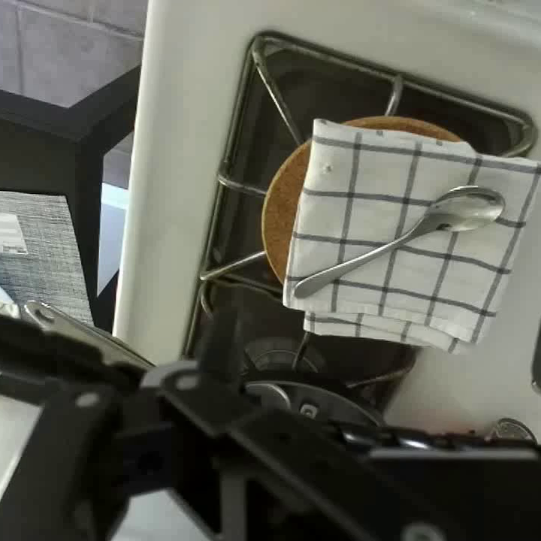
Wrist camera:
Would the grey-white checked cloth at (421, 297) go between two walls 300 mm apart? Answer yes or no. yes
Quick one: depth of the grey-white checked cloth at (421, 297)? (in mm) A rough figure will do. 420 mm
